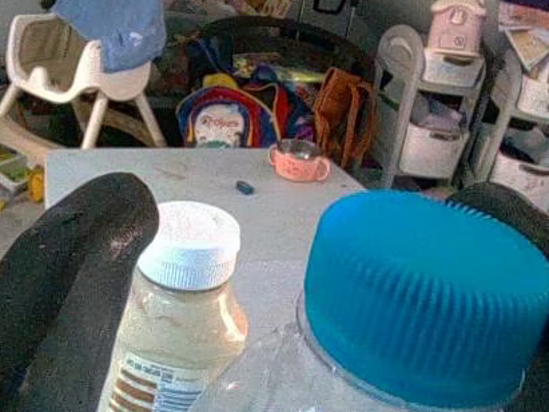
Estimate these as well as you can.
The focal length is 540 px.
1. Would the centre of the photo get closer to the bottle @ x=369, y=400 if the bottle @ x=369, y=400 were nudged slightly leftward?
Yes
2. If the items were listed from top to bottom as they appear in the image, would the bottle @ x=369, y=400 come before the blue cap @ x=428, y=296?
No
